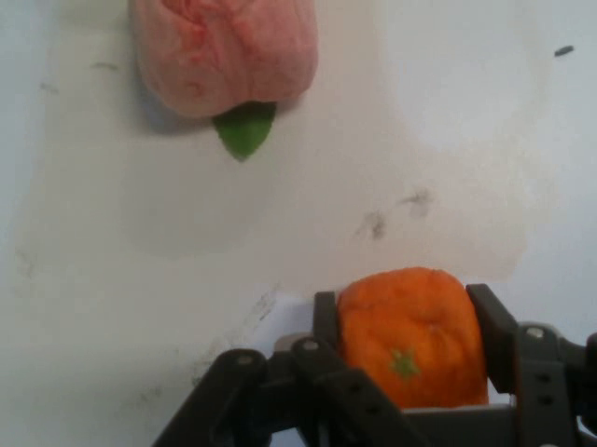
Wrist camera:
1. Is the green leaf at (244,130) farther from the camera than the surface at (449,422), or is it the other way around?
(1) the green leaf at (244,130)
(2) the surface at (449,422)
1
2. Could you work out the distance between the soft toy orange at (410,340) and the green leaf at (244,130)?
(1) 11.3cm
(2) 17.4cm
1
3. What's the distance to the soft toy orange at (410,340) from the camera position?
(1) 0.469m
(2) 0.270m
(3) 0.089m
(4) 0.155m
4
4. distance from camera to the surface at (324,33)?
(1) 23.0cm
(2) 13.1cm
1
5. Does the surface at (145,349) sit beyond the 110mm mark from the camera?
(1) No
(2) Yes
2
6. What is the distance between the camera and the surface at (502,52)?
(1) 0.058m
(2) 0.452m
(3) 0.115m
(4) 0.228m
4
